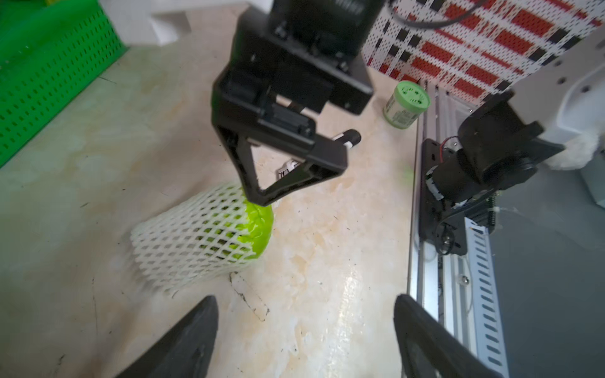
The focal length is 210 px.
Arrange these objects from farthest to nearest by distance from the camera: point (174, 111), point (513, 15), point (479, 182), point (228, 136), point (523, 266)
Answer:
point (513, 15), point (523, 266), point (174, 111), point (479, 182), point (228, 136)

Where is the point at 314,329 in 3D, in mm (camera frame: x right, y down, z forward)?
(8, 137, 217)

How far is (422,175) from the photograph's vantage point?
358mm

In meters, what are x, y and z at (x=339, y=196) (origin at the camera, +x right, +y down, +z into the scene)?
(0.048, 0.012, 0.303)

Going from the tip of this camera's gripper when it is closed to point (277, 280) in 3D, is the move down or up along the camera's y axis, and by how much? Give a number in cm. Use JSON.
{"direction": "down", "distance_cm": 4.4}

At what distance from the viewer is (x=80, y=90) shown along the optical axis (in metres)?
0.267

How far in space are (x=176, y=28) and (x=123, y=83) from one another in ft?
0.876

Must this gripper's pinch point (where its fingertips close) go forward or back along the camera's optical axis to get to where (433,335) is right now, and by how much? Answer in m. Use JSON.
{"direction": "back", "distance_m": 0.025}

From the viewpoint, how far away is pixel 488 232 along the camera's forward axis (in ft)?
1.114

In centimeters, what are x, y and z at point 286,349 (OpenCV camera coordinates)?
(-1.8, 14.6, 20.4)

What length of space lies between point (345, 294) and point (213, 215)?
0.164 m

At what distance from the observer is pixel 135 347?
17.8 cm

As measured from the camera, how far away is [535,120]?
21.1cm

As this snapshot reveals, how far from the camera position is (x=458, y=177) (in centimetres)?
29.2

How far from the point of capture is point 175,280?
19.4 centimetres

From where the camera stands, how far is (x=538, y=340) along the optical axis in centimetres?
27.2

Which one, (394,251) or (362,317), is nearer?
(362,317)

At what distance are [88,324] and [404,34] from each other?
0.662 meters

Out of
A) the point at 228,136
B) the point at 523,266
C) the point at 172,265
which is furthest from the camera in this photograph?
the point at 523,266

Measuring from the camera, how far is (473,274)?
0.293 metres

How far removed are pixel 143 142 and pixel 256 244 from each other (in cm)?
20.2

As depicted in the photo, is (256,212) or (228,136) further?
(256,212)

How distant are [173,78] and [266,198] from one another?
0.982 feet

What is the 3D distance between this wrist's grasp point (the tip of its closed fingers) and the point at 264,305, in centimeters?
14.2

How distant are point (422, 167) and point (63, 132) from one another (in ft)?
1.638

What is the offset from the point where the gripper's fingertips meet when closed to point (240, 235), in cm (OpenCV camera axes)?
(-5.6, -1.1, 8.8)

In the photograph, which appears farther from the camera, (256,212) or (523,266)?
(523,266)
